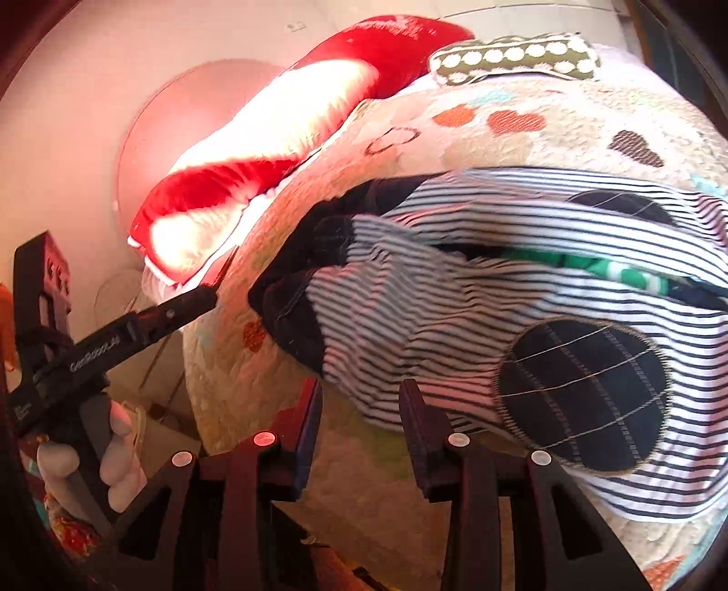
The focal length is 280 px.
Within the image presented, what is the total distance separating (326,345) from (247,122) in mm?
554

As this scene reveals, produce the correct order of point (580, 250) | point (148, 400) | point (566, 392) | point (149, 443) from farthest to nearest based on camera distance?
point (148, 400) > point (149, 443) > point (580, 250) > point (566, 392)

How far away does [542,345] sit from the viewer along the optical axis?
0.133 meters

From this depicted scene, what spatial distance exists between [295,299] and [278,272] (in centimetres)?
4.8

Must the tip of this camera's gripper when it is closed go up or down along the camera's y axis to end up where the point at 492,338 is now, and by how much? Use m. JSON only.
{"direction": "up", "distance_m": 0.022}

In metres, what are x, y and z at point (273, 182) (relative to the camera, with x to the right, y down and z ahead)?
(-0.189, -0.290, 0.552)

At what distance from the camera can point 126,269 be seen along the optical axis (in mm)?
948

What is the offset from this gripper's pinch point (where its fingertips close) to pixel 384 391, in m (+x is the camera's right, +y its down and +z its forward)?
(0.014, 0.011, 0.036)

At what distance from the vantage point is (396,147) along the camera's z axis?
372 millimetres

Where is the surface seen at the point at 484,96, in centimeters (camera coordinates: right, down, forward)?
(22.0, -38.0, 34.1)

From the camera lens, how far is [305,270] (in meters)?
0.242

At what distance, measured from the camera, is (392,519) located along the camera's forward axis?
12.8cm

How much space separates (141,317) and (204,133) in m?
1.414

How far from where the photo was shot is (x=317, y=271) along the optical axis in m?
0.229

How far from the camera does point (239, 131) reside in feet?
1.503

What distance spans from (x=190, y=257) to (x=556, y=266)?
0.574 m

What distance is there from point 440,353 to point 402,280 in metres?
0.060

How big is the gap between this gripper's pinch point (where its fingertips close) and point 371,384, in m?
0.041

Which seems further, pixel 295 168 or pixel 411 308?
pixel 295 168

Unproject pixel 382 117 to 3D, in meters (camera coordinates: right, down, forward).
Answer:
(0.051, -0.427, 0.498)

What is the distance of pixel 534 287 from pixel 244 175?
553 millimetres

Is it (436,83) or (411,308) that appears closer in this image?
(411,308)

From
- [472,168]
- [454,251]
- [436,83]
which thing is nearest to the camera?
[454,251]

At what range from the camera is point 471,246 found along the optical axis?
0.597 ft

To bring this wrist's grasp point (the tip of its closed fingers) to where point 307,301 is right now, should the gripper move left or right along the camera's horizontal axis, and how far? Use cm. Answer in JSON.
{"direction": "left", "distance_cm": 4.3}

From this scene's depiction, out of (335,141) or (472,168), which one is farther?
(335,141)

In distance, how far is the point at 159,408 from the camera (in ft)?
2.943
